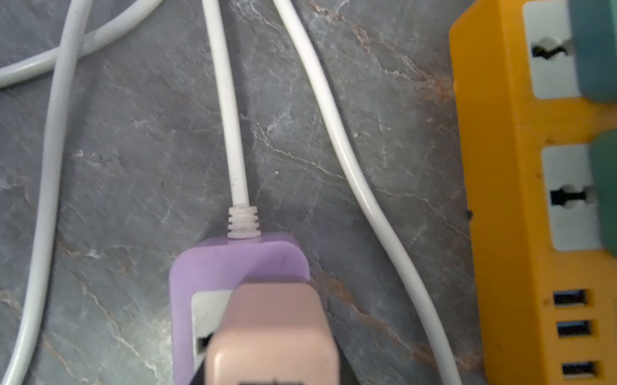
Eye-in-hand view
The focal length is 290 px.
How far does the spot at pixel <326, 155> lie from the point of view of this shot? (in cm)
approximately 13.5 cm
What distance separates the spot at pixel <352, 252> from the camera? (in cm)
approximately 13.4 cm
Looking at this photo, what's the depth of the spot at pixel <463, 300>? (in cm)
approximately 13.8 cm
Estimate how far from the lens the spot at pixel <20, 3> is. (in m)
approximately 0.124 m
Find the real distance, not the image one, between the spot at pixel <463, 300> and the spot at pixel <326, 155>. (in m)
approximately 0.085 m
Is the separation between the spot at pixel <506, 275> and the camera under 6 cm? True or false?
false
